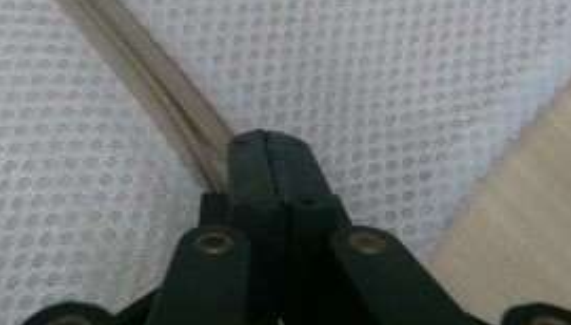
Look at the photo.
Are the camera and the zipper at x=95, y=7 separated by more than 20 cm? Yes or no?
no
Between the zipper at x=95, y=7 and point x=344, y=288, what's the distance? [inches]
4.0 in
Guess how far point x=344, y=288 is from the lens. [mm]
66 mm
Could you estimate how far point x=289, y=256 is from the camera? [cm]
7.6 cm
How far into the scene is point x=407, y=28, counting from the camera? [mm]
136 mm
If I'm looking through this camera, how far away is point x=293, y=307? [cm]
7.8 cm
